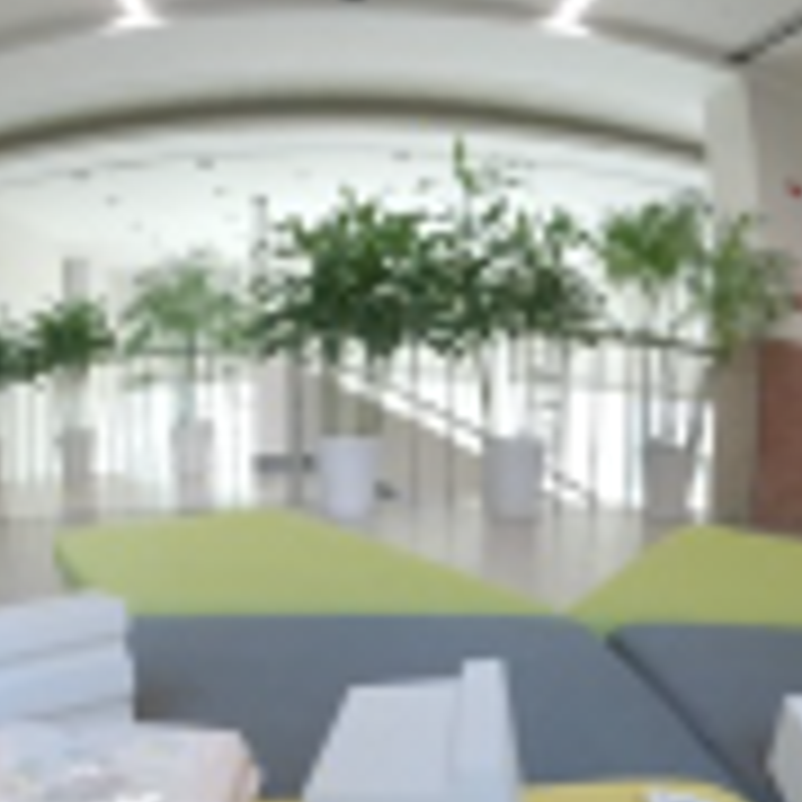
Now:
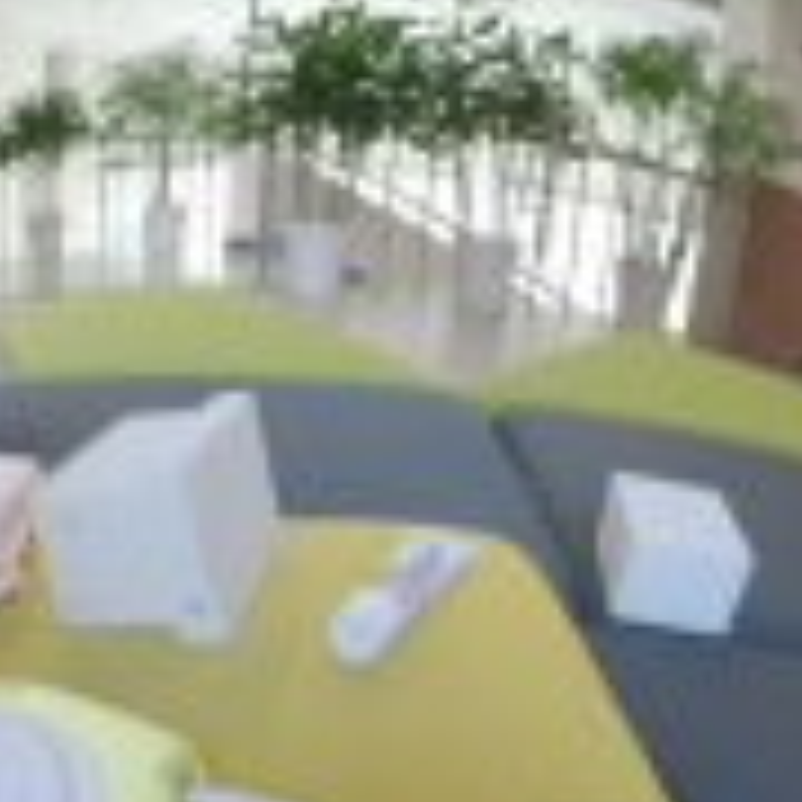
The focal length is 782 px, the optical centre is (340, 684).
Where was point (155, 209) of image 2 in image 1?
[182, 427]
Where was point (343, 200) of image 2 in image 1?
[370, 413]
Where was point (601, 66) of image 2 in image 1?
[605, 245]
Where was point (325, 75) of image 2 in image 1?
[346, 281]
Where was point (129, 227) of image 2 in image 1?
[156, 446]
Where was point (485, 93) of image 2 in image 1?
[500, 288]
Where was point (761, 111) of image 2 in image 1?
[760, 266]
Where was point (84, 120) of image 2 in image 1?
[108, 333]
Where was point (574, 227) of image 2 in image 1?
[593, 418]
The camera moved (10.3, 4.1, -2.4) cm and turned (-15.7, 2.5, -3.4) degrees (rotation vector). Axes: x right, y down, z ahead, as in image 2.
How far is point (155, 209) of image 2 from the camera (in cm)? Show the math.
Same point in image 1: (182, 427)
Lens distortion: too large to triangulate
Depth ≈ 476.8 cm
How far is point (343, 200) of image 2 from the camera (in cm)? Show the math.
Same point in image 1: (370, 413)
Lens distortion: too large to triangulate
Depth ≈ 412.5 cm
